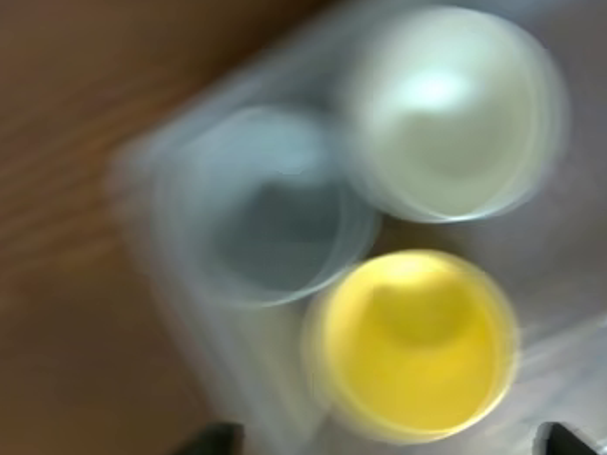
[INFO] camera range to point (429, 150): 213 mm.
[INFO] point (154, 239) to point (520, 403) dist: 226 mm.
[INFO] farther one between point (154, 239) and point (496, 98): Point (154, 239).
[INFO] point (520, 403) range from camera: 295 mm.
